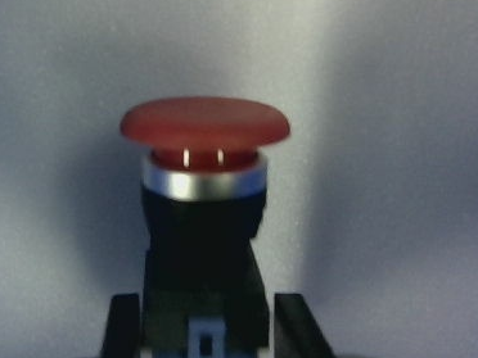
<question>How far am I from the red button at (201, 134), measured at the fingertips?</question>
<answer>It's 5.8 cm.</answer>
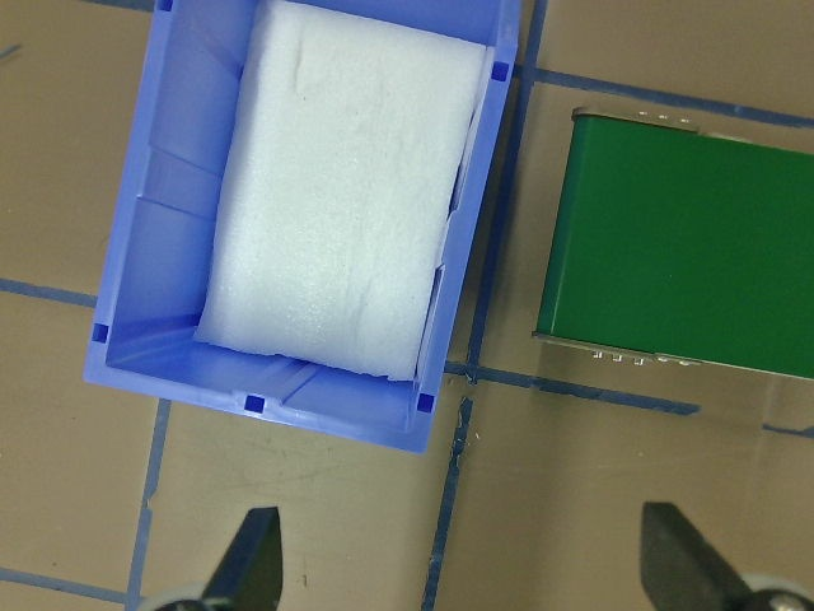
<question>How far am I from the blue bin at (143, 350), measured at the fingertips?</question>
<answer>It's 28.0 cm.</answer>
